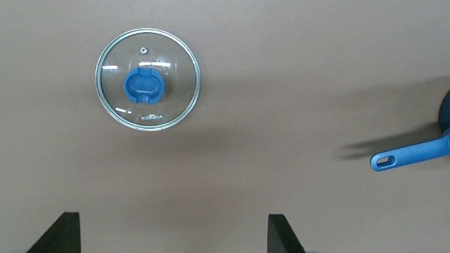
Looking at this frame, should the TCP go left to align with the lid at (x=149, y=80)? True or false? True.
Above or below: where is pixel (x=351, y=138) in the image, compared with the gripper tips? Above.
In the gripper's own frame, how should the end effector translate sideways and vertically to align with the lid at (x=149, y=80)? Left 2.3 inches, up 2.5 inches.
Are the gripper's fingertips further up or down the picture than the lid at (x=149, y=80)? Down.
